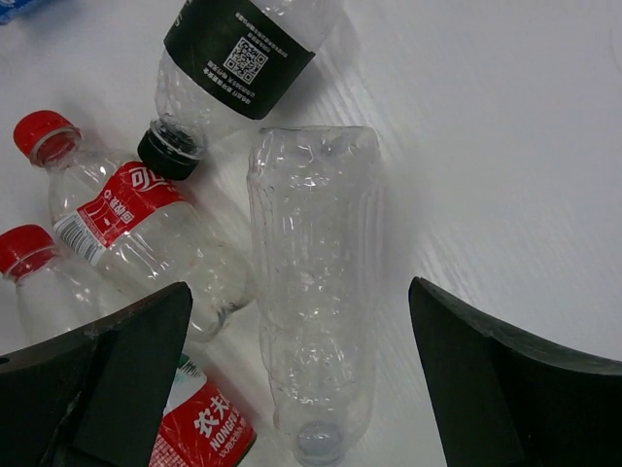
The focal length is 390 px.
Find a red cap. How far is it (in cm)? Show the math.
Pixel: (24, 240)
Edges: (12, 228), (33, 269)
Span in pixels = √((33 - 12)² + (269 - 228)²) = 46 px
Actual span ≈ 2.5 cm
Depth = focal length × actual span / span in pixels = 390 × 2.5 / 46 = 21.2 cm
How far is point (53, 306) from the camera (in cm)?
23.1
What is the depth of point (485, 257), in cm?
22.0
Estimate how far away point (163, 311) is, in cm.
12.1
